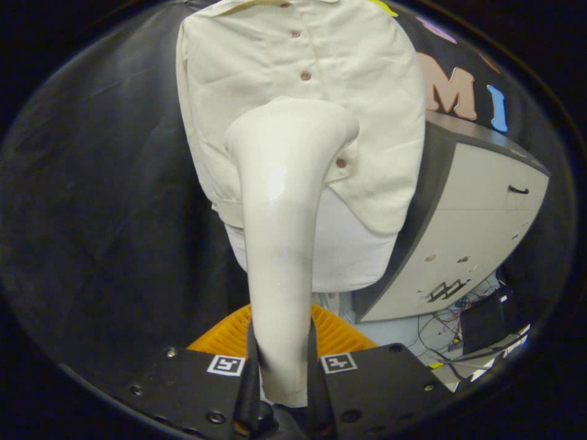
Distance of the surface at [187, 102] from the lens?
The depth at the surface at [187, 102] is 25.1cm.

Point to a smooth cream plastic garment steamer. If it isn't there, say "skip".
[282, 201]

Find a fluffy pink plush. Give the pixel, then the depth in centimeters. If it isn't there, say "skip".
skip

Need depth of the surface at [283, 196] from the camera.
The depth at the surface at [283, 196] is 9.6cm.

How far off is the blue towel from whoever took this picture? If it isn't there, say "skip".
skip

